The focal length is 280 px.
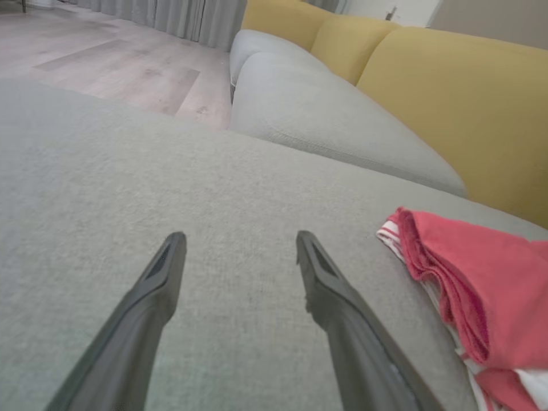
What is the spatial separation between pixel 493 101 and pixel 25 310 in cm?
101.4

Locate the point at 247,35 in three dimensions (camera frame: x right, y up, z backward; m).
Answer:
(-0.195, 1.240, -2.048)

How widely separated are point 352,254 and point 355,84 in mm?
1607

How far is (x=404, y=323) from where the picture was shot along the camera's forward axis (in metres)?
0.192

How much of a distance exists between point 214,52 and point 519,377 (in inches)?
132.39

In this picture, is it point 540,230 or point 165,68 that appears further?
point 165,68

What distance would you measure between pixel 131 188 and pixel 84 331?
113 millimetres

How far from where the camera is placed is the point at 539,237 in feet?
1.491

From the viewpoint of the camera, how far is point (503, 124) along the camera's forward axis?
29.29 inches

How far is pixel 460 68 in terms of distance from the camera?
3.043ft

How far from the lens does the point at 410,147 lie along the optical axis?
0.718 metres

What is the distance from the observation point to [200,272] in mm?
164

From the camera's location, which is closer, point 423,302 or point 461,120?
point 423,302

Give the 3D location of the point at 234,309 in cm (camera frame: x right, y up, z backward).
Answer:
(-2.2, -5.9, -15.4)

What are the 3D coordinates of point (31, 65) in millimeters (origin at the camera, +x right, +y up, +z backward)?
(-1168, 683, -1200)

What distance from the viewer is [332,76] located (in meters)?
1.241

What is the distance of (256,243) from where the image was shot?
201 mm

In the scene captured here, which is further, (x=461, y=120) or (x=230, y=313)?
(x=461, y=120)

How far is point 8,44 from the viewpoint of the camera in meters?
1.326

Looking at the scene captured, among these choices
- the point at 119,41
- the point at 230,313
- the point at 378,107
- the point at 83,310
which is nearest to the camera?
the point at 83,310

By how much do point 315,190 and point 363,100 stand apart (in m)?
0.826

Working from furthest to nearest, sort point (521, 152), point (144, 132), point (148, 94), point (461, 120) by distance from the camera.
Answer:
point (148, 94)
point (461, 120)
point (521, 152)
point (144, 132)

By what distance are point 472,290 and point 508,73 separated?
33.00 inches
